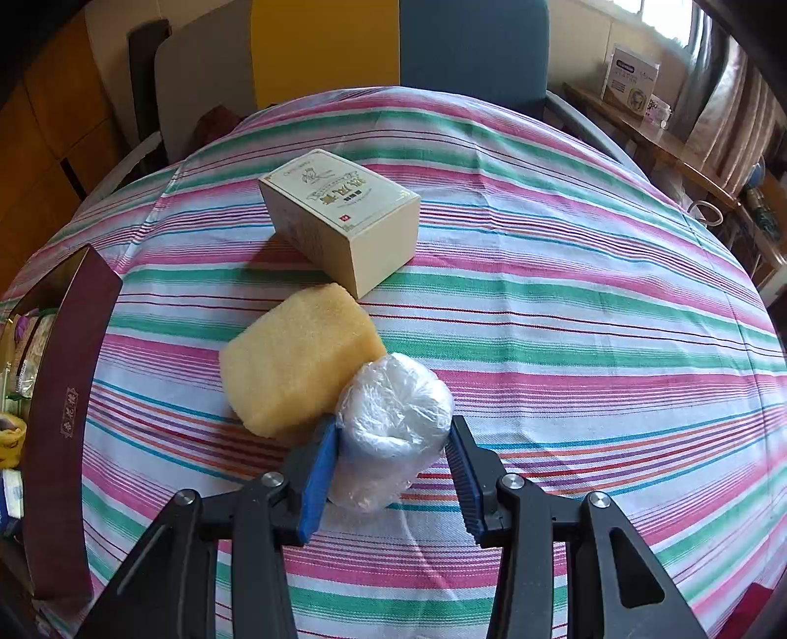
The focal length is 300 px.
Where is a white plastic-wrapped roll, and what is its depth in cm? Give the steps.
Position in the image: (393, 418)
Opposite edges: (337, 424), (443, 448)
Size in the image = √((443 - 337)² + (448 - 424)²) = 109 px
Actual size ≈ 4.1 cm
Depth = focal length × actual size / size in the image = 300 × 4.1 / 109 = 11.3 cm
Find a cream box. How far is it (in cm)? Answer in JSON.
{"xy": [344, 216], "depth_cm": 14.2}
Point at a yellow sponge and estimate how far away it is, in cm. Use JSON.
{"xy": [300, 358], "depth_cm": 11.1}
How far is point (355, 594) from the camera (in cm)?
10.0
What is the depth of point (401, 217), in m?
0.152
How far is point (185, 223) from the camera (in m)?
0.220
